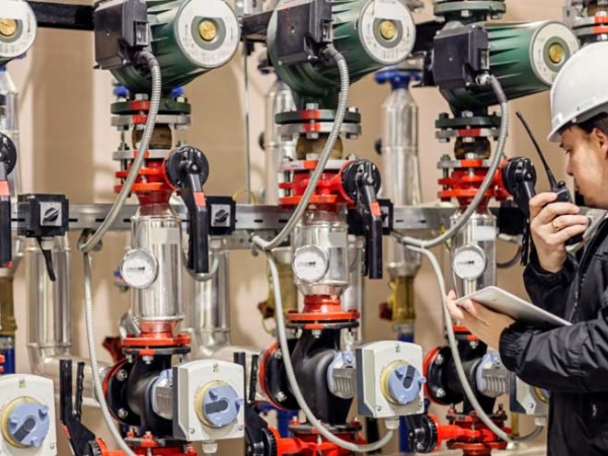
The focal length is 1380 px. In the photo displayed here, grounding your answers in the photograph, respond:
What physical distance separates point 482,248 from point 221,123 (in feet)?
3.69

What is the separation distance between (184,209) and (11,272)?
2.01 feet

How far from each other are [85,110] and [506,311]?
2.03 meters

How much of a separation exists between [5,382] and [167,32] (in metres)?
0.79

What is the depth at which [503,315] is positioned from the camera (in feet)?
7.13

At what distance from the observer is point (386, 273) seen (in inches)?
166

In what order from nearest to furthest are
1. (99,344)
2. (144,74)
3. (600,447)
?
(600,447) < (144,74) < (99,344)

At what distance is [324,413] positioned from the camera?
3105 mm

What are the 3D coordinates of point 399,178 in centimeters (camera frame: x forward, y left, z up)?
(399, -28, 14)

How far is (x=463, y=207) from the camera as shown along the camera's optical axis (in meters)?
3.33

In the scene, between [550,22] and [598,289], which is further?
[550,22]

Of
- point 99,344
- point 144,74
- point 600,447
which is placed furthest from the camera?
point 99,344

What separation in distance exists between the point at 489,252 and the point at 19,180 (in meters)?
1.23

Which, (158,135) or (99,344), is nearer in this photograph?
(158,135)

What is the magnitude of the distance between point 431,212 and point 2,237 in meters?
1.19

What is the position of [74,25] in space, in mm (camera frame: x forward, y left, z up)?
(3099, 513, 452)

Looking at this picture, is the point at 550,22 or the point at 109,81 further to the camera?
the point at 109,81

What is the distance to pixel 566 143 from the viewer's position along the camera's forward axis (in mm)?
2233

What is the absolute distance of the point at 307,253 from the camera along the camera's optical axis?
3.06 metres

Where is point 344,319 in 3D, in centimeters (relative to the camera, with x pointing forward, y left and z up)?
(313, -9, -21)

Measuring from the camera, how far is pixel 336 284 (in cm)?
312

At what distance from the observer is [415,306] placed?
438cm

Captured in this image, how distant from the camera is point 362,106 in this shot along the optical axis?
431 centimetres
